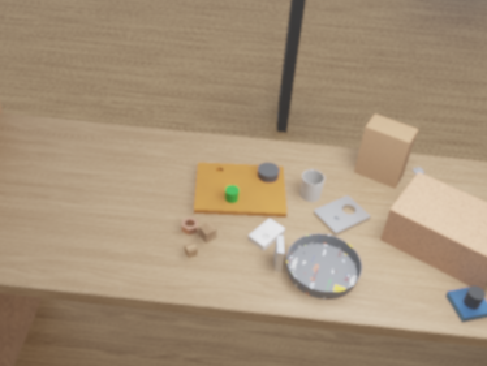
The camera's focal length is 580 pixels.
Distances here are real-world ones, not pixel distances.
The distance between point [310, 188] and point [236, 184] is 6.4 inches.
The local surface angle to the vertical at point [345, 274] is 90 deg.
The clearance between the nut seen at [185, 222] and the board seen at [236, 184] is 1.0 inches.
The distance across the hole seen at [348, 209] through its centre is 1.2 inches.
